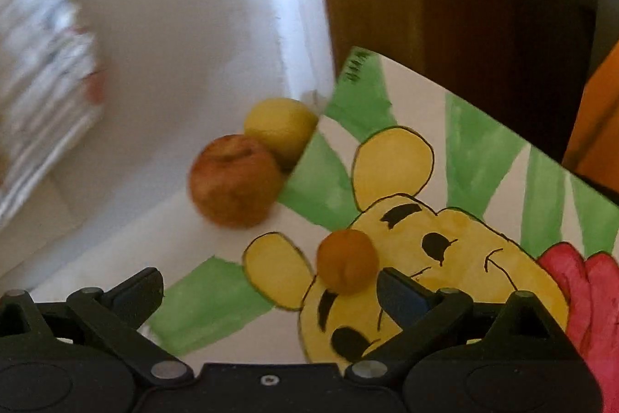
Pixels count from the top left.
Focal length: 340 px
Prompt: If the yellow fruit at x=282, y=127 is tapped gently on its right side as the camera sees it, so it shifts a bit, are the bear drawing and the yellow fruit at x=282, y=127 closer together or further apart afterwards?
Response: Further apart

Prompt: After rotating the photo 90 degrees counterclockwise, is the bear drawing lower or higher than the reddish apple?
Response: Higher

Prompt: In image coordinates where x increases rightward, what sign, positive or negative, does the horizontal displacement from the reddish apple to the small orange fruit at x=346, y=261 have?
Response: Positive

Prompt: If this photo were rotated 180 degrees, which would then sit nearer the top edge, the yellow fruit at x=282, y=127 or the bear drawing?
Response: The bear drawing

